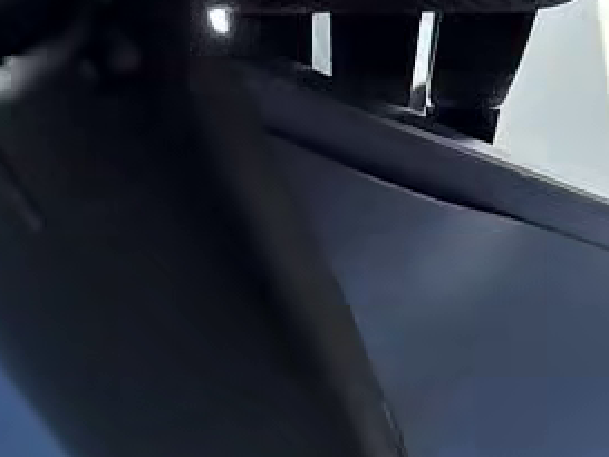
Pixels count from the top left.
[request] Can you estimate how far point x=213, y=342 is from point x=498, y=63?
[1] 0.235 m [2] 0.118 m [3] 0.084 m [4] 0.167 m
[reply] 3
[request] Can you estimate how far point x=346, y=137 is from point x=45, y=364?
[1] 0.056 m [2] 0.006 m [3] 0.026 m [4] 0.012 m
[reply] 1
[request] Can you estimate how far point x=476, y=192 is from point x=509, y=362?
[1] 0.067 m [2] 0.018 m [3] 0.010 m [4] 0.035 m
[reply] 4
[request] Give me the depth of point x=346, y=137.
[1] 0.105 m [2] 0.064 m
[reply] 1
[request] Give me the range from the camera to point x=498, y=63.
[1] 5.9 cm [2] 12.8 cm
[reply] 2
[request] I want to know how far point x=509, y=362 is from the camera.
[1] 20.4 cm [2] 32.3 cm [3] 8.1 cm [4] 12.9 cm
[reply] 4
